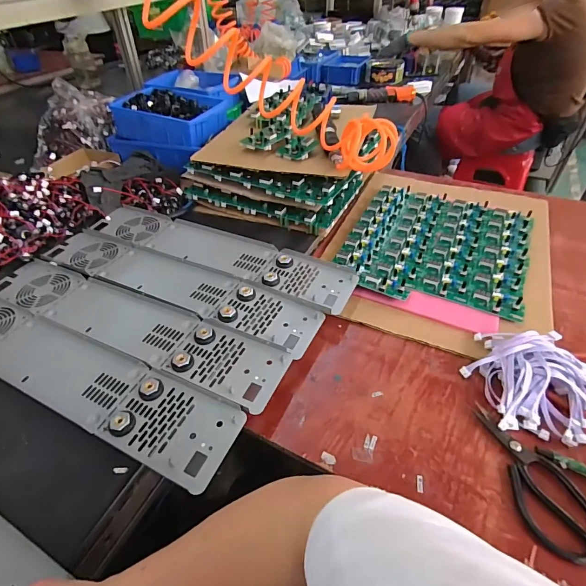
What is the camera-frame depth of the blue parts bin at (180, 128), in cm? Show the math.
Edges: (110, 105), (236, 117)
Actual size across the line of sight ≈ 31.8 cm
Size in pixels = √((236 − 110)² + (117 − 105)²) = 127 px
Focal length ≈ 370 px
Distance = focal length × actual size / size in pixels = 370 × 31.8 / 127 = 92.6 cm
